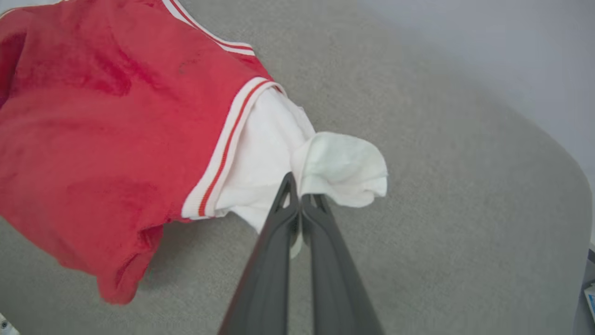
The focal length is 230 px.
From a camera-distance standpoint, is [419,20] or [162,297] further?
[419,20]

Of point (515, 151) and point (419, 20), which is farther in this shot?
point (419, 20)

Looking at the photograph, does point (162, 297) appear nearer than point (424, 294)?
Yes

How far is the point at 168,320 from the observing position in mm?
179

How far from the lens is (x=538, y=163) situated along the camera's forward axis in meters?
0.27

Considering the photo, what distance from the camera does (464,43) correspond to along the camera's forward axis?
1.287 ft

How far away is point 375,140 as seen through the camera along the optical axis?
0.23m

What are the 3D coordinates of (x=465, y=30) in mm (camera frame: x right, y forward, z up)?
(289, 375, 231)

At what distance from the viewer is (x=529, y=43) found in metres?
0.33

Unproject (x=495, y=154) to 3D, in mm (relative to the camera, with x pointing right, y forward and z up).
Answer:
(234, 259, 13)

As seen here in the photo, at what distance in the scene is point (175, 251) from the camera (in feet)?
0.62

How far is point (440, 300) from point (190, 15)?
0.39m

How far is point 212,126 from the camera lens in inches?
7.12

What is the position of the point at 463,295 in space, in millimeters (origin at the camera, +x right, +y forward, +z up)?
(159, 209, -124)

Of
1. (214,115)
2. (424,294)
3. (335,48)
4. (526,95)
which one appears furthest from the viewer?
(526,95)

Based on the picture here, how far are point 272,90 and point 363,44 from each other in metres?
0.17

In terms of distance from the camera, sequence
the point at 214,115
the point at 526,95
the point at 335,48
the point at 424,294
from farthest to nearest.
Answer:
the point at 526,95 → the point at 335,48 → the point at 424,294 → the point at 214,115

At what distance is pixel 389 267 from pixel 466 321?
9.2 cm

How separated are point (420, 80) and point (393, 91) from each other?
0.04 m

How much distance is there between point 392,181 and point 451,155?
3.23 inches

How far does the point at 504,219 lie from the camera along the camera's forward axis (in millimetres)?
236

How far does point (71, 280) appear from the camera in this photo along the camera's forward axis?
180 millimetres

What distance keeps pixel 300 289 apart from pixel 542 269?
10.52 inches
